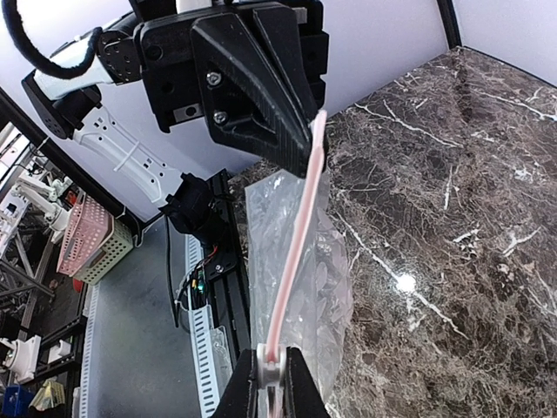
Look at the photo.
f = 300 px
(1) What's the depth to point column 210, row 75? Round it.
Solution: Around 12 centimeters
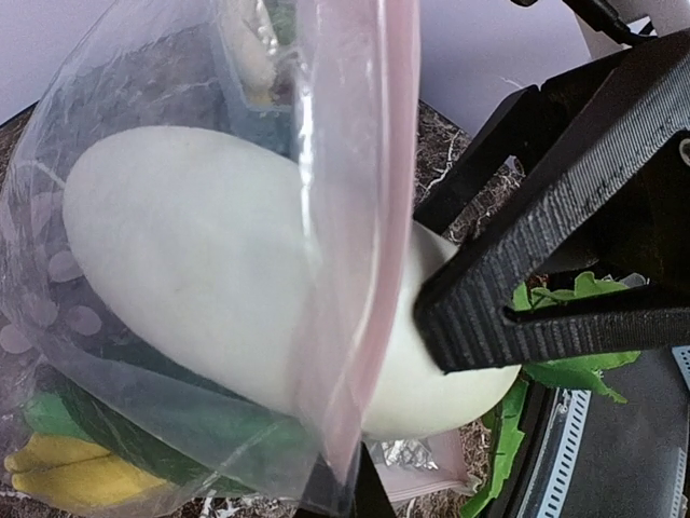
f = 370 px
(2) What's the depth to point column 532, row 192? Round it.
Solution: Around 6 centimeters
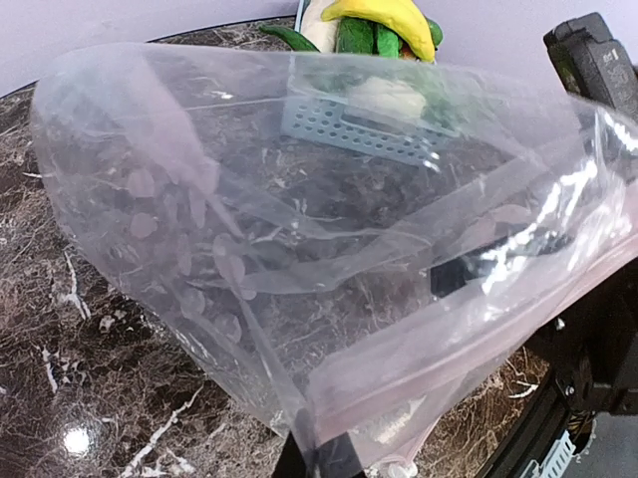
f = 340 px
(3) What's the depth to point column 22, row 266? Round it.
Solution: Around 24 centimeters
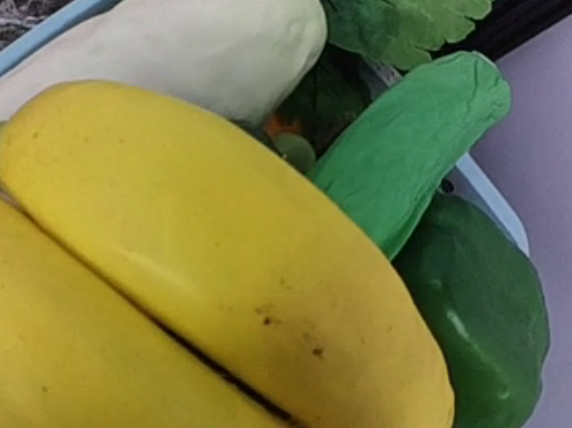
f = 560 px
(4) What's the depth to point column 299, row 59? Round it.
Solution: Around 18 centimeters
